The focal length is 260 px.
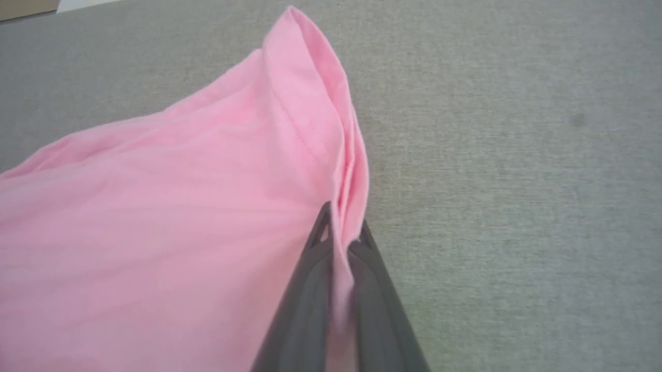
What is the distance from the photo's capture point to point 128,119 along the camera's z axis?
0.172 meters

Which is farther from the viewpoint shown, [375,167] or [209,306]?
[375,167]

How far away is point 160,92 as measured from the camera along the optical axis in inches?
6.87

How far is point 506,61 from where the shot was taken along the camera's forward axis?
160 mm

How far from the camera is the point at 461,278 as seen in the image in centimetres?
12.7

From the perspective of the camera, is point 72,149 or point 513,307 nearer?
point 513,307

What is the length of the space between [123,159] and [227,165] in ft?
0.216

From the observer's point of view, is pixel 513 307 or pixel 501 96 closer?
pixel 513 307

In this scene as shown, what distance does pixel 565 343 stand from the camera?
0.384 feet

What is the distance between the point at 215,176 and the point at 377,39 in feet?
0.451

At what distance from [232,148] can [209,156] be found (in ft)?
0.046

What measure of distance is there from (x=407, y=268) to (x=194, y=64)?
0.193 metres

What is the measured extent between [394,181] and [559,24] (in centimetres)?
16.5

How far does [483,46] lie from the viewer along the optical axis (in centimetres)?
16.5

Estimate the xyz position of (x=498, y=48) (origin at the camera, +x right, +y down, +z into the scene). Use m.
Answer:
(0.109, -0.089, 0.164)

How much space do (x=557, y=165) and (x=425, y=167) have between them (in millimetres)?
73

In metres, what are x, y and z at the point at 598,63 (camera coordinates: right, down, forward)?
(0.173, -0.079, 0.156)

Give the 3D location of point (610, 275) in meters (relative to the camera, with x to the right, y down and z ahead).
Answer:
(0.142, 0.046, 0.123)

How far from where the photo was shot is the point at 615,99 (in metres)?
0.148

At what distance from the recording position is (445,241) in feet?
0.433

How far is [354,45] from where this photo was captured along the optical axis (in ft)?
0.564
